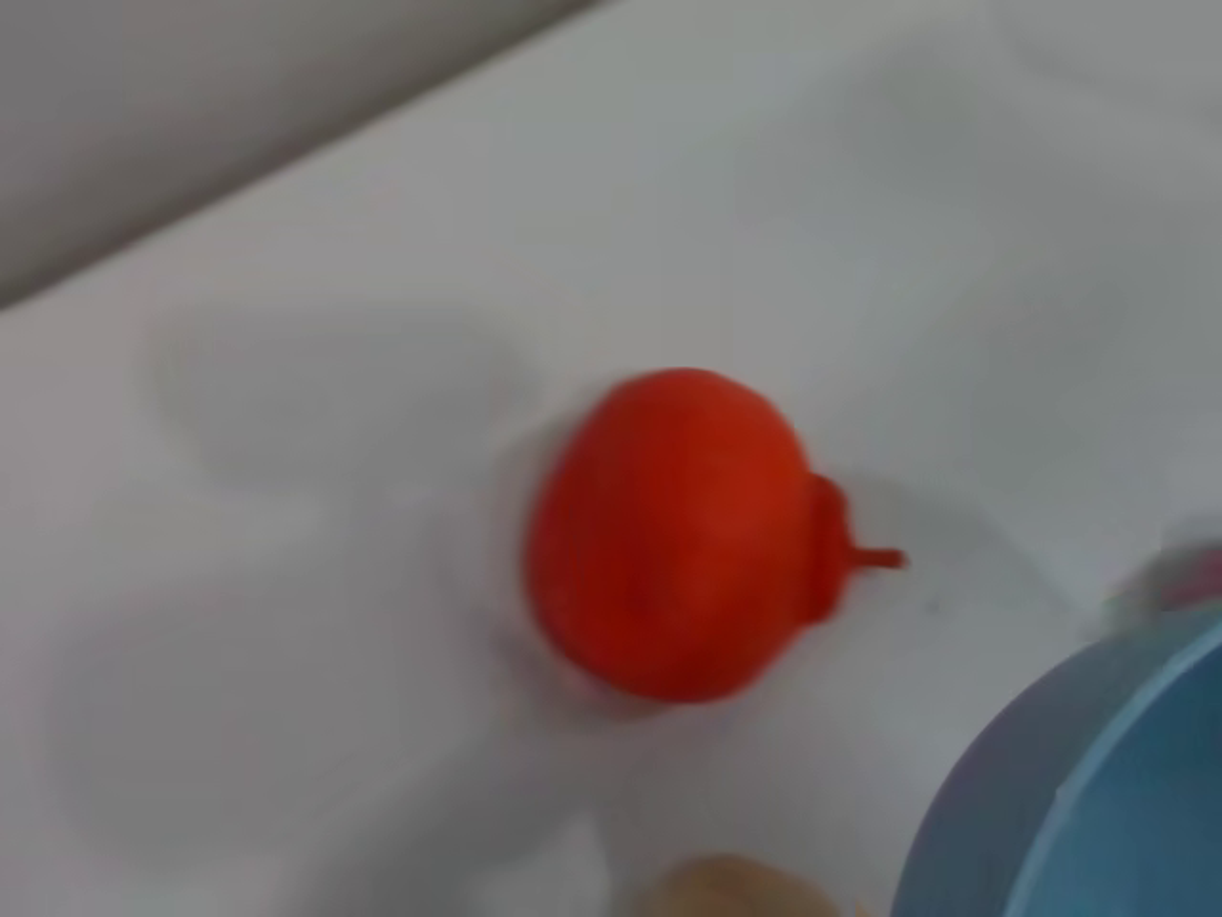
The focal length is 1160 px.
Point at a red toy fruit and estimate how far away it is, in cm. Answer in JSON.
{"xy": [690, 543], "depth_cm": 26.6}
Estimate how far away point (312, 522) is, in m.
0.318
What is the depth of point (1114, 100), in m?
0.395
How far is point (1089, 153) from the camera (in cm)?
38.7
